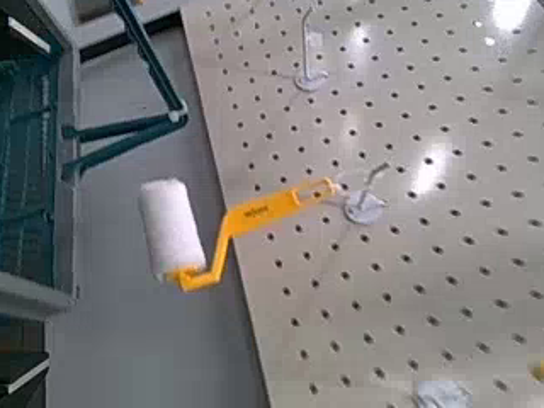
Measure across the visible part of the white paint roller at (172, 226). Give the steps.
Real size ≈ 3.9 cm
Edges: (147, 233), (195, 220)
Apparent size = √((195 − 147)² + (233 − 220)²) = 50 px
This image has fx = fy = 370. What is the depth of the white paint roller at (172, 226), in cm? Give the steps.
Distance from the camera = focal length × real size / apparent size = 370 × 3.9 / 50 = 28.9 cm
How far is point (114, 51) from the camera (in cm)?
57.7
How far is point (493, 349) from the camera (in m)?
0.299
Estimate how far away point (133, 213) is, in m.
0.471
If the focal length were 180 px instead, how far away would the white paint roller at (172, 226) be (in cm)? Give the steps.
Distance from the camera = focal length × real size / apparent size = 180 × 3.9 / 50 = 14.0 cm
